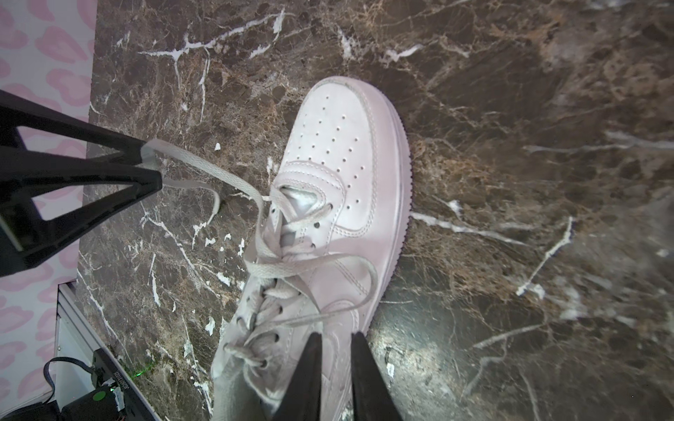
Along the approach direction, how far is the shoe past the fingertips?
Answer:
58 mm
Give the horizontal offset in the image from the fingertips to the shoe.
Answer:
7 mm to the left
